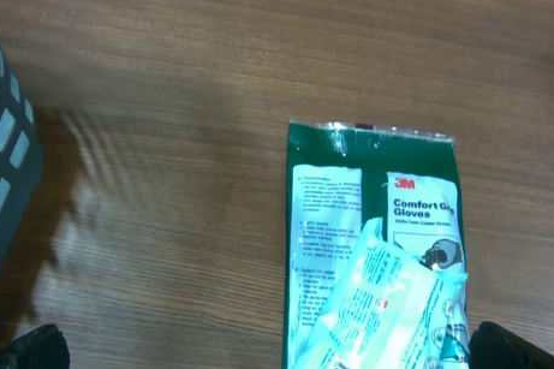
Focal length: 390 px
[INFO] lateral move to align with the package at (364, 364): Right 5.4 centimetres.
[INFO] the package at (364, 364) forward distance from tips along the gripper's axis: 9.1 centimetres.
